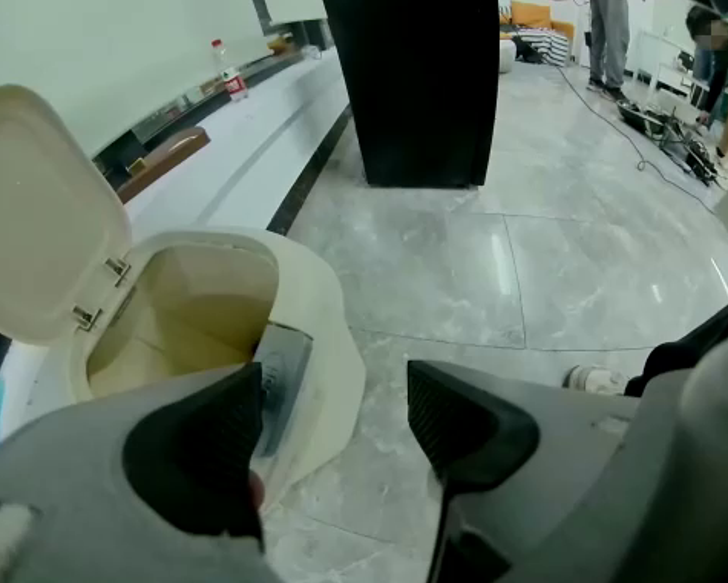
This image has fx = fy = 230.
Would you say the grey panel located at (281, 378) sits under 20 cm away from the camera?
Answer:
yes
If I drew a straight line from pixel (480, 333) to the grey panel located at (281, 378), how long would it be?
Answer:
483 mm
